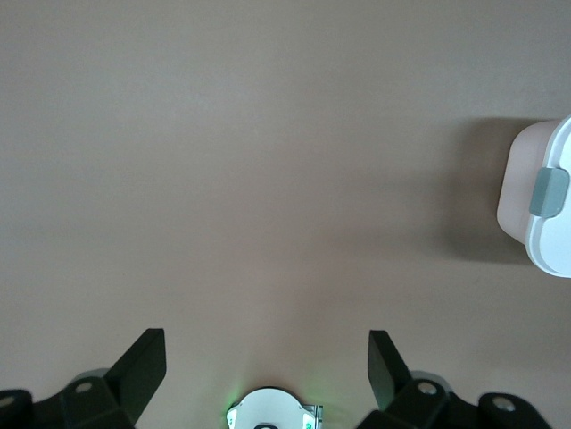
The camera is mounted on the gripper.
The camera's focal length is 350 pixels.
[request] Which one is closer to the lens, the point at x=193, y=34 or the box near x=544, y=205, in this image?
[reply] box near x=544, y=205
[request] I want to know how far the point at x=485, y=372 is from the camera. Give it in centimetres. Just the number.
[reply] 70.4
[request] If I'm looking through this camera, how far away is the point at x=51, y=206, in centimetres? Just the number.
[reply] 65.5
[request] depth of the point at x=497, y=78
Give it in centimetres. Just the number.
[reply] 56.6
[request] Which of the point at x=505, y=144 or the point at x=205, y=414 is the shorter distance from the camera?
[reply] point at x=505, y=144
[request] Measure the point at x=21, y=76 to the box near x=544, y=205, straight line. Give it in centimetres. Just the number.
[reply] 85.1
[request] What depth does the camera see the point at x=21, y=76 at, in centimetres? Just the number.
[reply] 59.9
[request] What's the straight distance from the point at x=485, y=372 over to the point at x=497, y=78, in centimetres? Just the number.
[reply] 56.7
